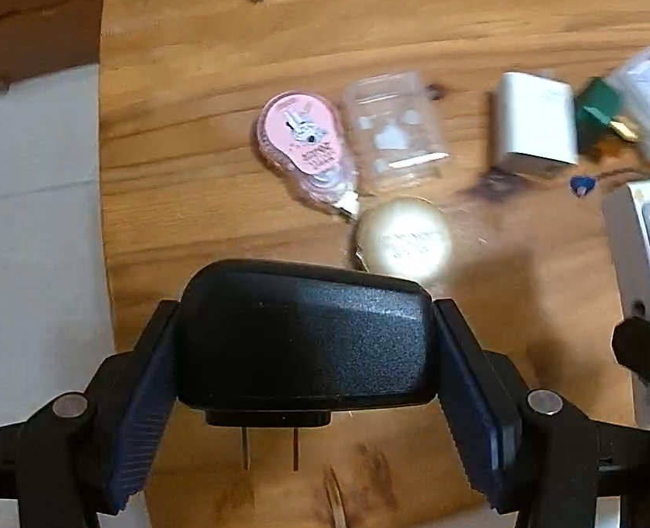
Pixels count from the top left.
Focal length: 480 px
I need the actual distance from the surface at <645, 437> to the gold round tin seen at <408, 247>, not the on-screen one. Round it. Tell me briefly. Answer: My estimate is 18 centimeters.
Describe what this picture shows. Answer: A gripper holds a black plug adapter above a table with a pink tape dispenser, a clear plastic case, a round gold item and other small things on it.
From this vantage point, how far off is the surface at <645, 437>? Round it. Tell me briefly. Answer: About 7 centimeters from the camera.
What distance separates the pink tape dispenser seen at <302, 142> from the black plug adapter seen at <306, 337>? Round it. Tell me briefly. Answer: Roughly 17 centimeters in a straight line.
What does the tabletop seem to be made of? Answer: Wood.
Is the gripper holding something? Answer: Yes, a black object.
